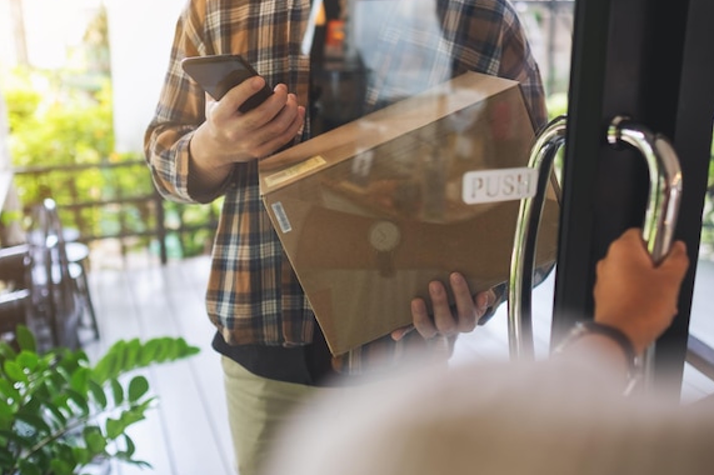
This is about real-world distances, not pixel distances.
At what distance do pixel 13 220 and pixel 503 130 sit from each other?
151cm

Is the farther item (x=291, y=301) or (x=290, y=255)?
(x=291, y=301)

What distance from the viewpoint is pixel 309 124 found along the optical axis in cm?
73

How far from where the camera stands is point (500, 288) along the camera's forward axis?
2.45 feet

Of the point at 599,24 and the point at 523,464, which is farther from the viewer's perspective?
the point at 599,24

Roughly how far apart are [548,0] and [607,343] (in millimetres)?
325

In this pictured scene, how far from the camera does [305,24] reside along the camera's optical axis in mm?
728

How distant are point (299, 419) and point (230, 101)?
0.49 m

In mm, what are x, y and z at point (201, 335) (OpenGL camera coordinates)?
(-290, -183, -1288)

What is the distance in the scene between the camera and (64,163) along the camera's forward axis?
128cm

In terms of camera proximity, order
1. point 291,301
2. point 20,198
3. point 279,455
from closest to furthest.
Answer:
point 291,301, point 279,455, point 20,198

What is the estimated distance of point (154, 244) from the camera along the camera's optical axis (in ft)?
3.87

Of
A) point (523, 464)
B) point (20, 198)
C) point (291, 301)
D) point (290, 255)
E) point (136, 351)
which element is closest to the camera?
point (523, 464)

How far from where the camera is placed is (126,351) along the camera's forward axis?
118 centimetres

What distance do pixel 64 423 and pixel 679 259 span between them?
3.13 feet

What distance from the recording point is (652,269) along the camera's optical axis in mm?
552

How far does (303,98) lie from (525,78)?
0.23 meters

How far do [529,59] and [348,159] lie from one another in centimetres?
21

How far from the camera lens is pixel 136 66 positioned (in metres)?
0.84

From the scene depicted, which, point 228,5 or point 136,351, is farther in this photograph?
point 136,351

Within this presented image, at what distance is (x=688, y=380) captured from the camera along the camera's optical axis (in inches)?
26.7

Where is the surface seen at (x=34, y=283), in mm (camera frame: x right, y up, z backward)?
(-940, -133, -2020)

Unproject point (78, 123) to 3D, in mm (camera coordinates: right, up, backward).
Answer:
(-454, 186, -1127)
